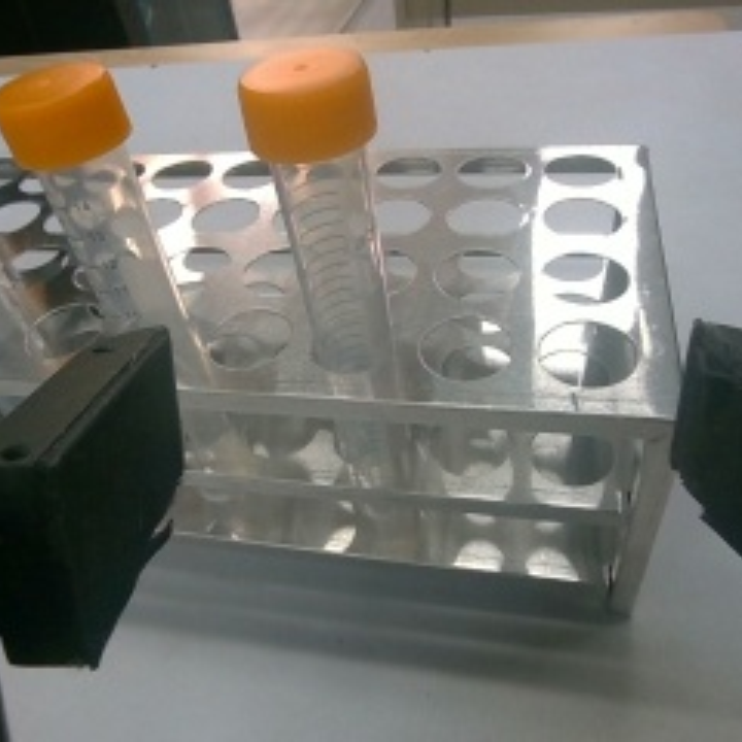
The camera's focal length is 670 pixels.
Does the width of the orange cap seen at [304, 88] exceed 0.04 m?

No

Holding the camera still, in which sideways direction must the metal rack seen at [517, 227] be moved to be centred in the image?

Left

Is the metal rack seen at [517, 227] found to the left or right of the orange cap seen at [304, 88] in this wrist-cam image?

Right

